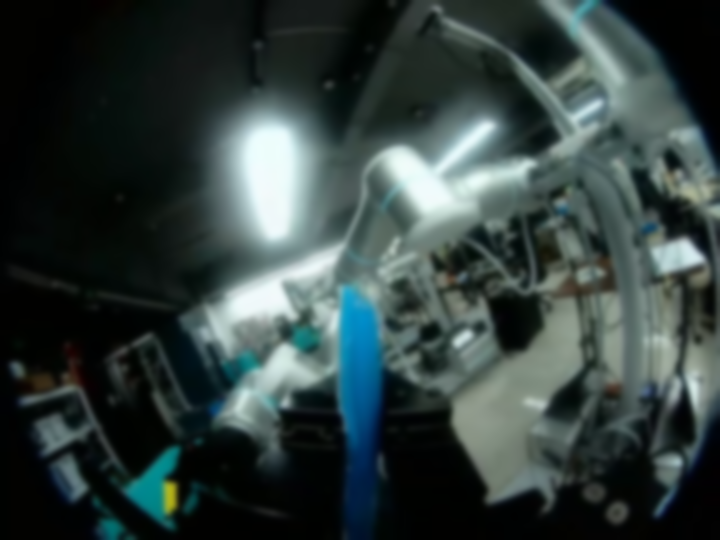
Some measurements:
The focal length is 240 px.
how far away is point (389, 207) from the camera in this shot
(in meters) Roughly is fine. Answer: Approx. 0.4 metres
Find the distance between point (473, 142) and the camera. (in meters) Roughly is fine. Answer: Approx. 2.7 metres
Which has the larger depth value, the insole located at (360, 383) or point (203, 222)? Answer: Point (203, 222)
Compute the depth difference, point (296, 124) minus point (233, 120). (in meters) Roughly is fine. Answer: Approx. 0.4 metres
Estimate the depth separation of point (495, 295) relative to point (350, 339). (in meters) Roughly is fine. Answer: Approx. 1.8 metres
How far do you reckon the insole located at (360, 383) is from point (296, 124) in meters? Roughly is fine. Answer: Approx. 2.6 metres
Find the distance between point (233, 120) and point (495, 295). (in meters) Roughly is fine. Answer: Approx. 2.8 metres
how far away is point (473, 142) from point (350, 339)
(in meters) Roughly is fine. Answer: Approx. 3.5 metres
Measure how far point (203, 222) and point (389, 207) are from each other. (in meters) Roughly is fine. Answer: Approx. 3.4 metres
